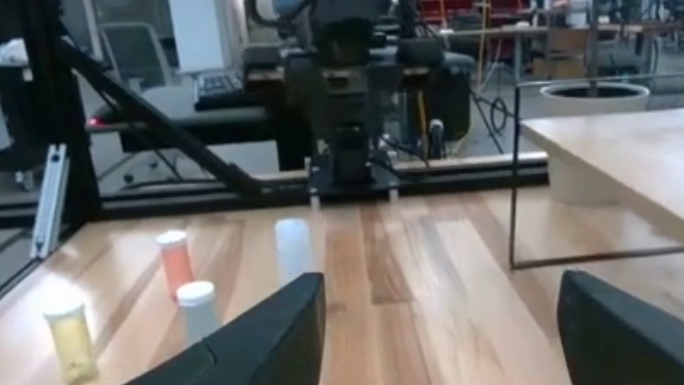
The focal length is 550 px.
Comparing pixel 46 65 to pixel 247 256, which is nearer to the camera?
pixel 247 256

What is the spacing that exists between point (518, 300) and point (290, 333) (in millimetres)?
437

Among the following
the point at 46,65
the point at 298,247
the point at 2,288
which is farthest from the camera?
the point at 46,65

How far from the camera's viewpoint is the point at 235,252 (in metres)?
0.642

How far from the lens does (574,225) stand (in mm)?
624

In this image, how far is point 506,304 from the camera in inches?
18.67

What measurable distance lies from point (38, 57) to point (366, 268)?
0.498 m

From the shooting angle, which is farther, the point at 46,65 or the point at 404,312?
the point at 46,65

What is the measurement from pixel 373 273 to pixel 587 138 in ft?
0.812

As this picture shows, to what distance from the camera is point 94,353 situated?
470 mm

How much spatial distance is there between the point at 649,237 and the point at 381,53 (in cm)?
35.0

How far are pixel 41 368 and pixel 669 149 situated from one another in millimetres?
506

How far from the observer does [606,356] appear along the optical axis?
0.269ft

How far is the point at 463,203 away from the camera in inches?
28.66

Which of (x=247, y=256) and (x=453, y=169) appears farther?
(x=453, y=169)

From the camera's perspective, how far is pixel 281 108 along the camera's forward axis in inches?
46.58

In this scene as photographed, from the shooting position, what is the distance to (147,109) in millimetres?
786

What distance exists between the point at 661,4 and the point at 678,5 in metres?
0.113

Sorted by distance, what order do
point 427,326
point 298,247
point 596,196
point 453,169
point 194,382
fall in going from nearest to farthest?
1. point 194,382
2. point 427,326
3. point 298,247
4. point 596,196
5. point 453,169

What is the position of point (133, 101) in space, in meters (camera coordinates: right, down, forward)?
(-0.280, -0.123, 0.779)

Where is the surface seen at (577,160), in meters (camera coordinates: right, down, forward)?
(0.164, -0.022, 0.372)

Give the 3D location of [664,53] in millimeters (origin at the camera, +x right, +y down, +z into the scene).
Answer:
(2248, -968, 3664)

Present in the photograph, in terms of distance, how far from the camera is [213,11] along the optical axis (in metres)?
4.269
